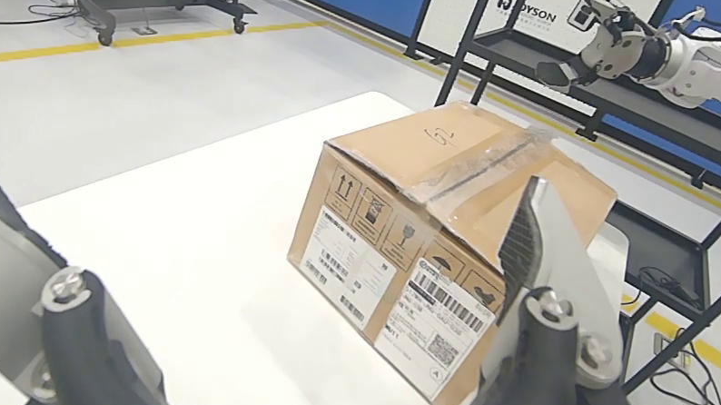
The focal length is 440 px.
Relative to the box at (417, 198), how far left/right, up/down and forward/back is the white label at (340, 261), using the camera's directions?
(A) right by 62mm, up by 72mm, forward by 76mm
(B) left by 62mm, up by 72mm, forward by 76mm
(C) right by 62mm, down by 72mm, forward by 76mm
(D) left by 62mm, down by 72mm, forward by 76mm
D
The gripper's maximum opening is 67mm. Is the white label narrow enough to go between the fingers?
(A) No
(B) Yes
A
